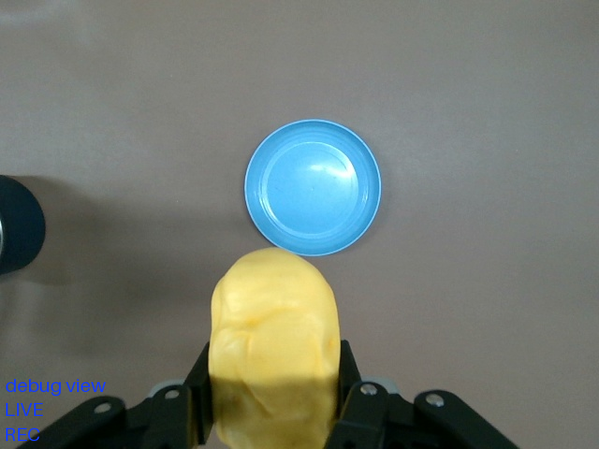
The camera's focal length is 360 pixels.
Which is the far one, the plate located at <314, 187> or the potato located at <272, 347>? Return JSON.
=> {"value": "plate"}
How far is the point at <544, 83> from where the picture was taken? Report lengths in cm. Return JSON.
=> {"value_cm": 51.5}
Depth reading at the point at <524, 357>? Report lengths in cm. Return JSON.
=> {"value_cm": 56.4}
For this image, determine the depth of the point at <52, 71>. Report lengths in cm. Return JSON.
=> {"value_cm": 55.0}
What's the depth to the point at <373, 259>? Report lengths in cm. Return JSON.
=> {"value_cm": 55.9}
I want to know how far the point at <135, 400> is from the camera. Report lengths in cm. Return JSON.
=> {"value_cm": 60.9}
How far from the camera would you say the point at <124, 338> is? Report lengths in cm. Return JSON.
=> {"value_cm": 59.7}
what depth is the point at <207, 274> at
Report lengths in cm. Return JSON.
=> {"value_cm": 57.6}
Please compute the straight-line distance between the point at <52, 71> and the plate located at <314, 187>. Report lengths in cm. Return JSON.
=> {"value_cm": 43.9}
